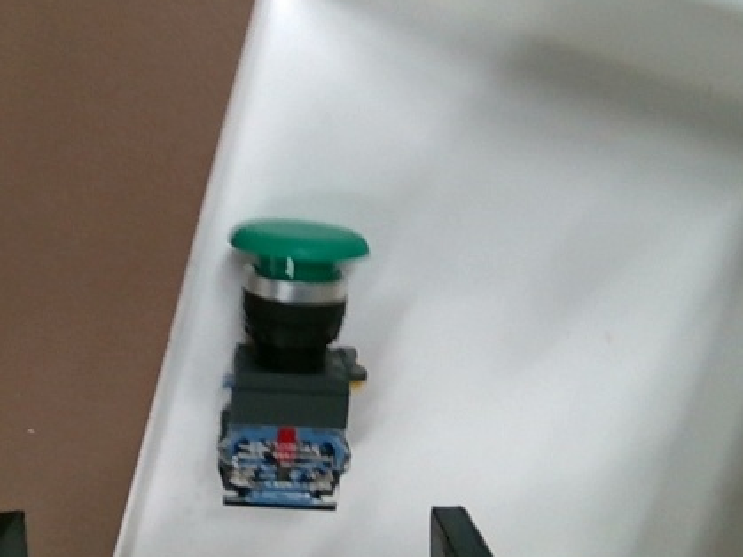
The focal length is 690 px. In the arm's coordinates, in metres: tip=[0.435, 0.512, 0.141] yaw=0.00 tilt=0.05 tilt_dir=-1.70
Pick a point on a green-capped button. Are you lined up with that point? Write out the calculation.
Green-capped button: at (288, 376)
Going straight down, the gripper lands at: (237, 447)
Error right in the picture: about 0.015 m
Error up in the picture: about 0.023 m
Picture right, in the arm's axes = (cos(yaw), sin(yaw)) = (cos(0.00), sin(0.00)) = (1.000, 0.000)
Picture up, in the arm's axes = (-sin(yaw), cos(yaw)) = (0.000, 1.000)
Move = error right * picture right + error up * picture up = 0.015 * (1.000, 0.000) + 0.023 * (0.000, 1.000) = (0.015, 0.023) m
Goal = tip + move = (0.435, 0.512) + (0.015, 0.023) = (0.450, 0.535) m
Length of the move = sqrt(0.015^2 + 0.023^2) = 0.027 m
Lined up (within 0.02 m)? 0.027 >= 0.02, so no
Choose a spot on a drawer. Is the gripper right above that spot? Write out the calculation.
Drawer: at (554, 376)
Going straight down, the gripper lands at: (237, 447)
Error right in the picture: about 0.104 m
Error up in the picture: about 0.014 m
Picture right, in the arm's axes = (cos(yaw), sin(yaw)) = (cos(0.00), sin(0.00)) = (1.000, 0.000)
Picture up, in the arm's axes = (-sin(yaw), cos(yaw)) = (0.000, 1.000)
Move = error right * picture right + error up * picture up = 0.104 * (1.000, 0.000) + 0.014 * (0.000, 1.000) = (0.104, 0.014) m
Goal = tip + move = (0.435, 0.512) + (0.104, 0.014) = (0.539, 0.526) m
Length of the move = sqrt(0.104^2 + 0.014^2) = 0.105 m
Lined up (within 0.02 m)? 0.105 >= 0.02, so no
